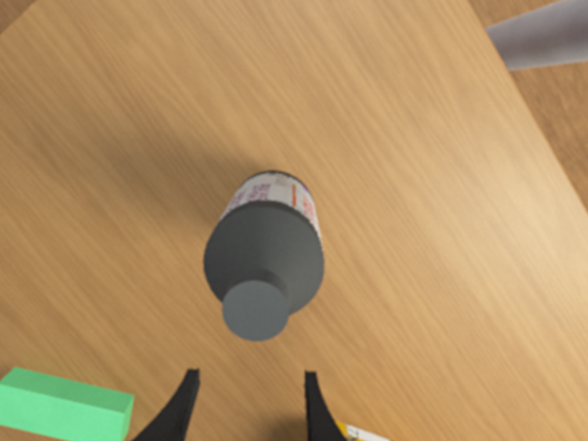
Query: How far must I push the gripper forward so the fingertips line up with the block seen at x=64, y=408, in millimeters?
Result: 186 millimeters
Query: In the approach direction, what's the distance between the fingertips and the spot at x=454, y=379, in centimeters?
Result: 20.5 centimeters
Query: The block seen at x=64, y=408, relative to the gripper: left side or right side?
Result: left
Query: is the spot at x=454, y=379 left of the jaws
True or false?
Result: false
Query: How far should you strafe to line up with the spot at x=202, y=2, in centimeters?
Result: left by 5.1 centimeters
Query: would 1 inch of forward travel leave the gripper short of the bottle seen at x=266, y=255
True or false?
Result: true
